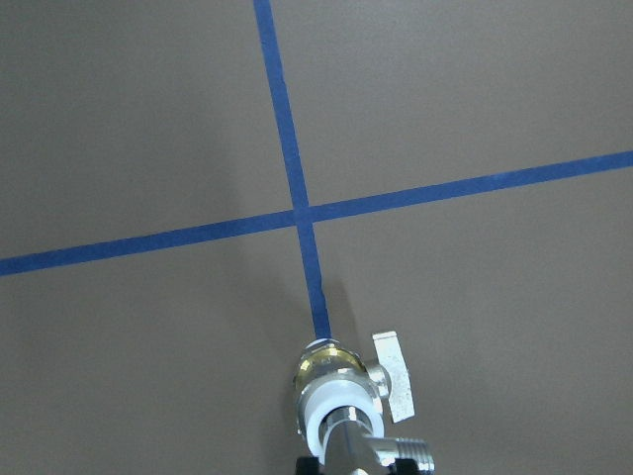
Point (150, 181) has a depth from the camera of 28 cm.
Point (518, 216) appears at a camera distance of 29 cm.
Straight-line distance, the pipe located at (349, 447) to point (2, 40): 30 cm.
